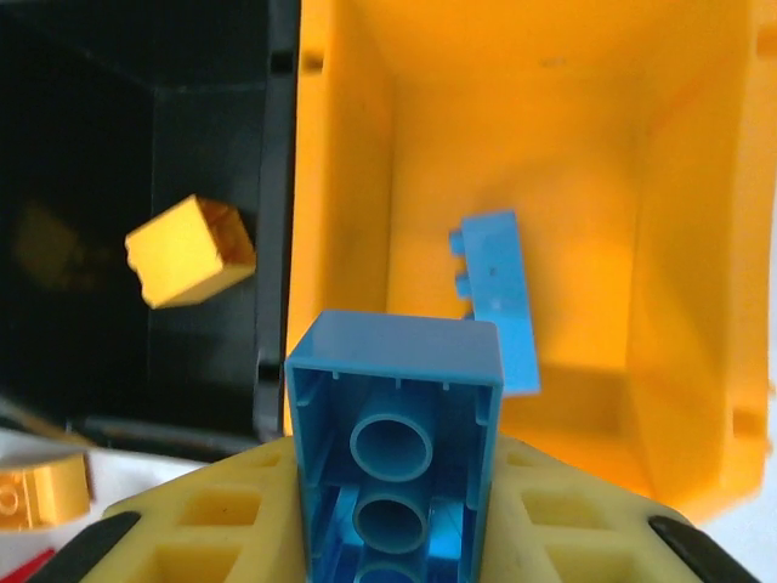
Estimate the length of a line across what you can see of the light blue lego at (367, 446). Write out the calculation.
Actual span: about 2.9 cm
Opposite edges: (296, 446), (493, 446)
Apparent span = 493 - 296 = 197 px
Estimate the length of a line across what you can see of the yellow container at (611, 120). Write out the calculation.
Actual span: about 11.8 cm
Opposite edges: (292, 246), (767, 260)
Apparent span = sqrt((767 - 292)^2 + (260 - 246)^2) = 475 px
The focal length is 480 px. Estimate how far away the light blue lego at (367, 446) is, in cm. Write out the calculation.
Distance = focal length * actual span / apparent span = 480 * 2.9 / 197 = 7.1 cm
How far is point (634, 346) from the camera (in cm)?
17.6
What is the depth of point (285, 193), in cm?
13.6
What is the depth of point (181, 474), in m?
0.24
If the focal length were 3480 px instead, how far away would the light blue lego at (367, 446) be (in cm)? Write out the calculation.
Distance = focal length * actual span / apparent span = 3480 * 2.9 / 197 = 51.2 cm
